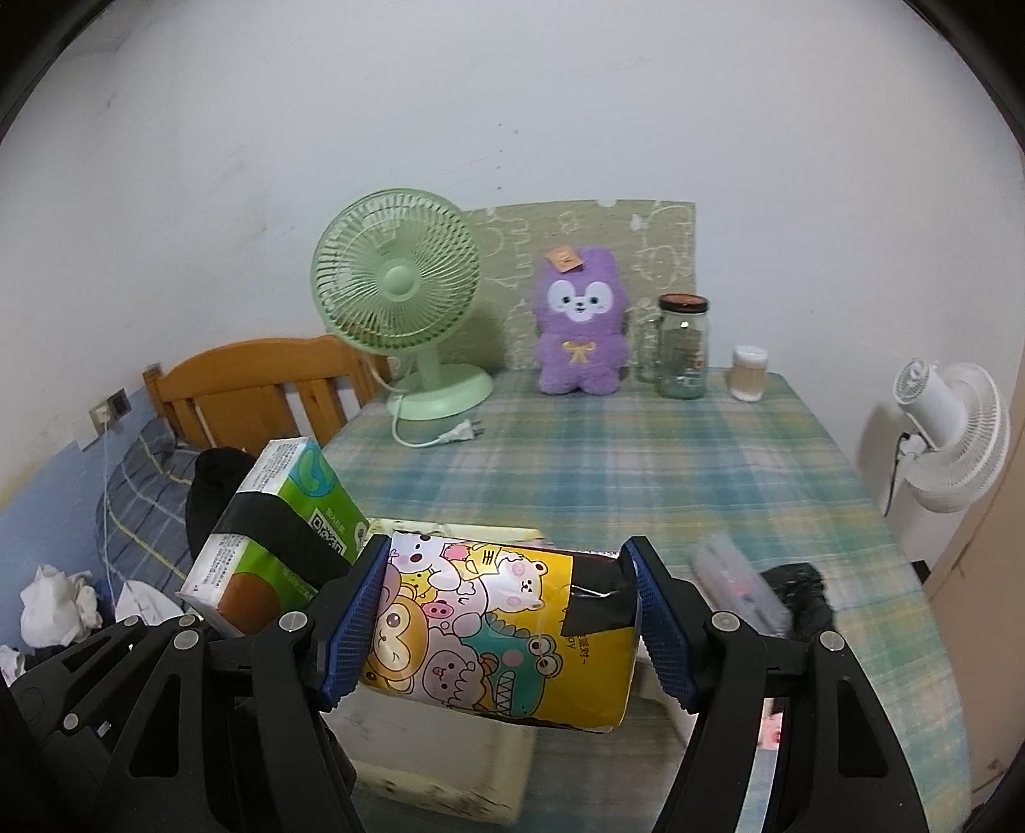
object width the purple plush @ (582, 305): 13 centimeters
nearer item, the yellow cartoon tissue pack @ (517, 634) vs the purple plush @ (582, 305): the yellow cartoon tissue pack
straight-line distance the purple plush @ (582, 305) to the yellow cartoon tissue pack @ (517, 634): 51 centimeters
